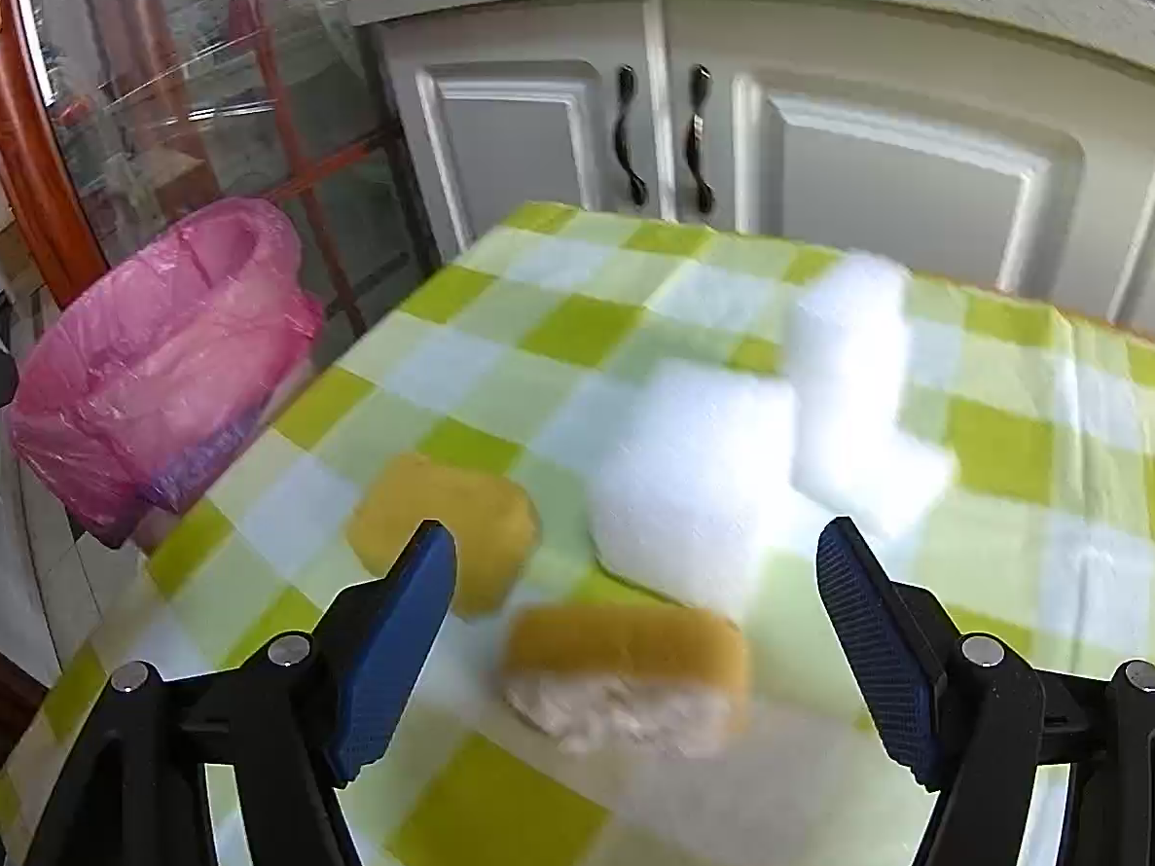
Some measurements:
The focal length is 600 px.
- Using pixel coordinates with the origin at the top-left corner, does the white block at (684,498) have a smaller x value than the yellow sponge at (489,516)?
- No
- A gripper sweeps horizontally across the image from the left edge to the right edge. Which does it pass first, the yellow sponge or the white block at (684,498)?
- The yellow sponge
